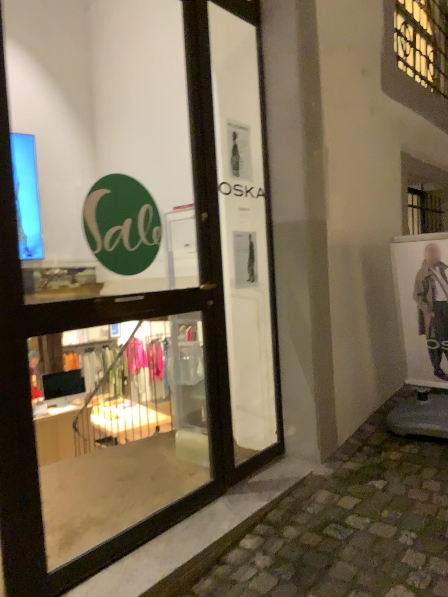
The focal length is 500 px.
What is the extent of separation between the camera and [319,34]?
107 inches

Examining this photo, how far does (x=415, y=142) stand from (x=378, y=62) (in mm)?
852

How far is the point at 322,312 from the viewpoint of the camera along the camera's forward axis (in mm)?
2742

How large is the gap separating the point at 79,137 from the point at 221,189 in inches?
93.0

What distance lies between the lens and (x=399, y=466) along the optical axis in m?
2.52

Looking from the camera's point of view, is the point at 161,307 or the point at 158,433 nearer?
the point at 161,307

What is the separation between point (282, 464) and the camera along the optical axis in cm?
265

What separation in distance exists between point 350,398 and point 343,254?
34.4 inches

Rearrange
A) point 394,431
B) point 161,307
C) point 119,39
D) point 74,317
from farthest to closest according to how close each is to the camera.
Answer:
point 119,39
point 394,431
point 161,307
point 74,317

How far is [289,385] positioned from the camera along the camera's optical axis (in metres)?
2.74

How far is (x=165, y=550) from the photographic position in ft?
6.24

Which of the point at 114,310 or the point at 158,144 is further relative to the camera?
the point at 158,144

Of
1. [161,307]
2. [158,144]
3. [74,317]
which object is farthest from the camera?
[158,144]

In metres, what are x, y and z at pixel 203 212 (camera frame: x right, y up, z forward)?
(-0.10, 0.39, 2.45)

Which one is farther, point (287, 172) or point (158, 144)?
point (158, 144)

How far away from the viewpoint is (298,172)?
261cm

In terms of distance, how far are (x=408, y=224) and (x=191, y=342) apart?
2.11 meters

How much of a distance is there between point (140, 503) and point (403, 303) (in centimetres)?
178

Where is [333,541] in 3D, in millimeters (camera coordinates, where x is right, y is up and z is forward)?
(445, -1002, 2010)

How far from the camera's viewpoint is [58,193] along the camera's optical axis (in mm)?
4598

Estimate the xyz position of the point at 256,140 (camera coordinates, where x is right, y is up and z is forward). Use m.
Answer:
(0.19, 0.87, 2.86)

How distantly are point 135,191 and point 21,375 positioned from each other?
0.82 m

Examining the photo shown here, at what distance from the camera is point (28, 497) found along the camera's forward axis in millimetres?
1634
